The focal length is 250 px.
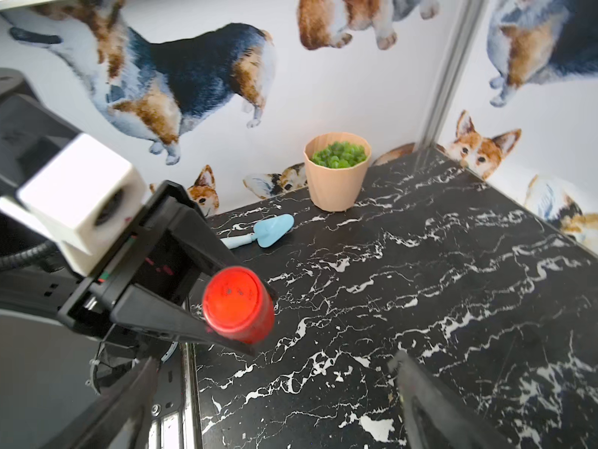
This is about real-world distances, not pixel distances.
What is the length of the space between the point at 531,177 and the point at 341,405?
1.919 ft

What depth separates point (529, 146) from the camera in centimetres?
56.2

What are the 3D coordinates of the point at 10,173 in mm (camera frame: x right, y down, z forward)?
(-89, -15, 70)

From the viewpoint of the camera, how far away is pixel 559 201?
541 mm

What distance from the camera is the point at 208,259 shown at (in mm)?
157

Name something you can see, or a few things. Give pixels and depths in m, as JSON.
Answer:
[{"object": "black marble-patterned tabletop", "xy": [434, 272], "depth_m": 0.465}]

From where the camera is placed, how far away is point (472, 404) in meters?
0.338

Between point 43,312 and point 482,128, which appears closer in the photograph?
point 43,312

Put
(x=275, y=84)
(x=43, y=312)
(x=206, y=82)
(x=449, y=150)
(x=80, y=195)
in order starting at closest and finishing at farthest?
(x=80, y=195) → (x=43, y=312) → (x=206, y=82) → (x=275, y=84) → (x=449, y=150)

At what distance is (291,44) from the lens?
47.8cm

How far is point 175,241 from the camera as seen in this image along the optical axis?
16.4 cm

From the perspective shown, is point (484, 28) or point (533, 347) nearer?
point (533, 347)

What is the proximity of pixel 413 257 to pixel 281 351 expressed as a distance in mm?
287

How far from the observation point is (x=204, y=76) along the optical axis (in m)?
0.454

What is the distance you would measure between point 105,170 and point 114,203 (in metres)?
0.014

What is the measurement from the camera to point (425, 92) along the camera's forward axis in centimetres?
65.9

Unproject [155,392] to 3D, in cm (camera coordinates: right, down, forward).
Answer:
(-4.6, 5.0, 7.6)

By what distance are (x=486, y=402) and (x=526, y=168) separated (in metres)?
0.467
